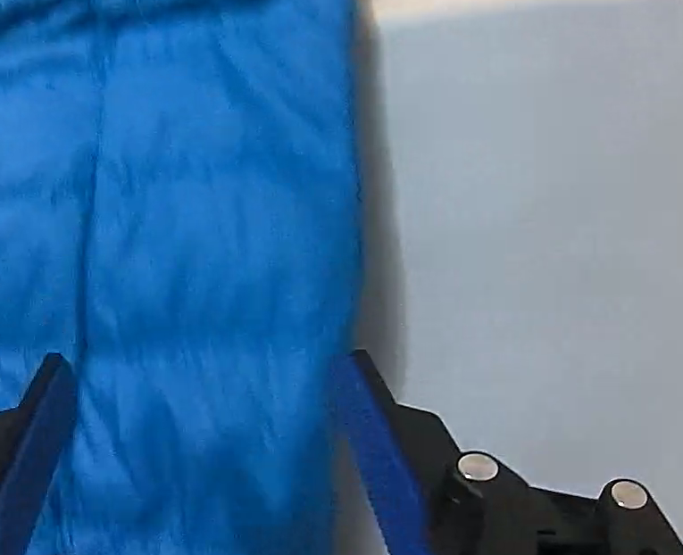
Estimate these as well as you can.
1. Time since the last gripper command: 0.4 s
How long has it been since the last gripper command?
0.4 s
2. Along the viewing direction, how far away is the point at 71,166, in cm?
approximately 20.3 centimeters
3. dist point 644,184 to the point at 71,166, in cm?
approximately 23.1 centimeters
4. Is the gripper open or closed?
Open
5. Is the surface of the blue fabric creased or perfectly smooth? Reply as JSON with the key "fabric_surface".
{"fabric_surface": "creased"}
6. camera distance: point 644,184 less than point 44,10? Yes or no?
yes
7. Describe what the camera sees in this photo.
A piece of shiny blue fabric with creases and a lengthwise line or seam fills the left side of the view. To its right is a plain pale grey surface. Two black gripper fingers with blue inner faces reach in from the bottom of the photo.
